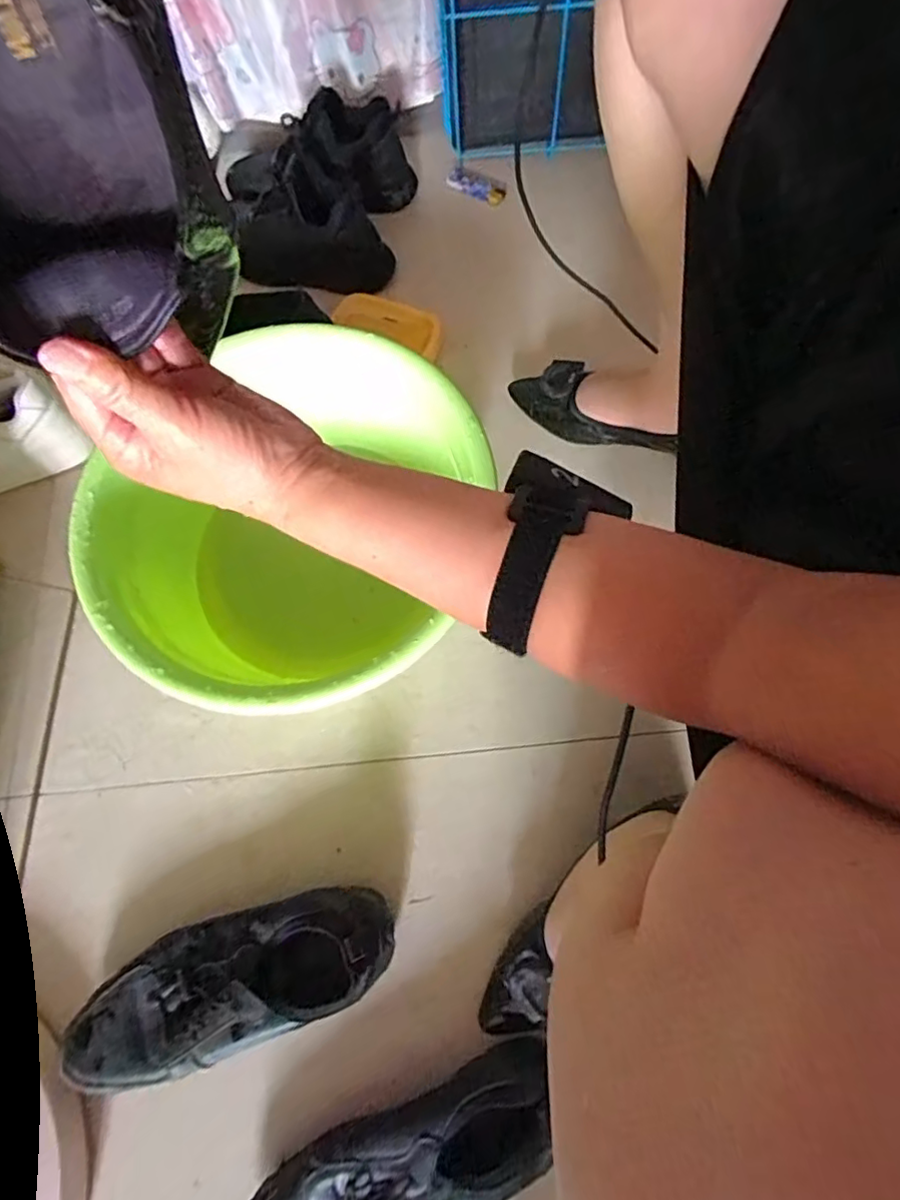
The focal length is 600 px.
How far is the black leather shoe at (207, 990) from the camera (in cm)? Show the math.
Opposite edges: (61, 1057), (395, 915)
Physical size across the line of sight ≈ 29.2 cm
Size in the image = √((395 − 61)² + (1057 − 915)²) = 363 px
Distance from the camera = focal length × physical size / size in the image = 600 × 29.2 / 363 = 48.3 cm
